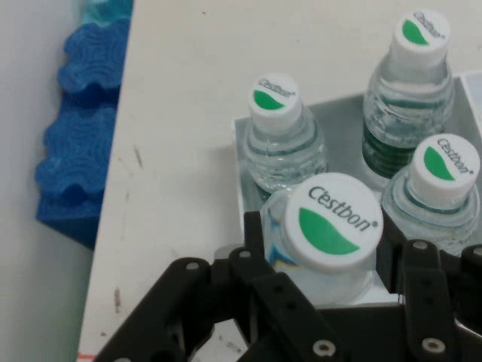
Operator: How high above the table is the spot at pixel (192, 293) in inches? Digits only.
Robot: 11.5
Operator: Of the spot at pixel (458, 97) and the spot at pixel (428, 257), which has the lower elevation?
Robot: spot at pixel (458, 97)
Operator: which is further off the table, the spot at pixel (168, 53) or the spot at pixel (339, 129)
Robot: spot at pixel (339, 129)
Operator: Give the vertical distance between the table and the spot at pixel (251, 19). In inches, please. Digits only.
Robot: 0.0
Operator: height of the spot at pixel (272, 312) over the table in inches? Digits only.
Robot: 12.2
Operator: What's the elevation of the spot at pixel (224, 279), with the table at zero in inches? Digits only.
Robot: 11.0
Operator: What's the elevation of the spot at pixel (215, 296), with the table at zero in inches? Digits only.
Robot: 11.0
